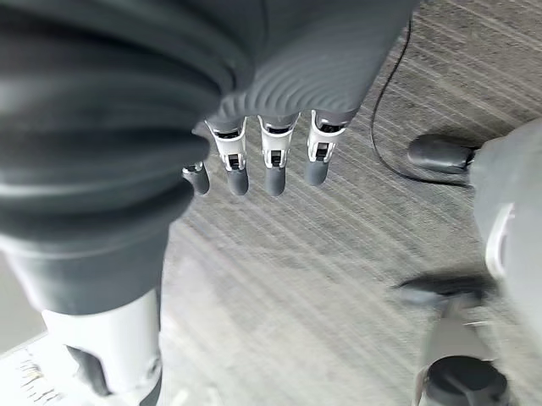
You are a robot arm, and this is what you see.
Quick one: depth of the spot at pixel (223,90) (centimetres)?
7.8 cm
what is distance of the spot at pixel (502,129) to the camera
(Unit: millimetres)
506 mm
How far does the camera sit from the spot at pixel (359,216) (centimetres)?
67.7 cm
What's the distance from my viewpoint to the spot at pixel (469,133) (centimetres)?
53.0 cm
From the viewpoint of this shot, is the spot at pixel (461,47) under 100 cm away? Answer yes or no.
Yes
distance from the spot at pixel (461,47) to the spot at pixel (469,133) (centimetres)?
15.9 cm
